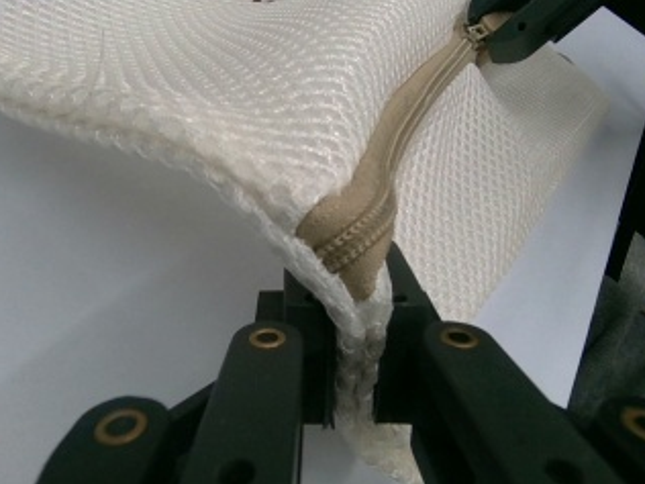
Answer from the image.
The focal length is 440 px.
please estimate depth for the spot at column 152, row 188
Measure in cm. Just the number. 12.8
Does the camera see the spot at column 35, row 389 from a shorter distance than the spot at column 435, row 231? Yes
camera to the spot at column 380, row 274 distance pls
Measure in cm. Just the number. 8.4
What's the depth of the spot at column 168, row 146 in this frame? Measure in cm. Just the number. 8.0
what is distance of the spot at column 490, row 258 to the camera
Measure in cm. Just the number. 16.9
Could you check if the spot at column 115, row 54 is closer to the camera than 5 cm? No
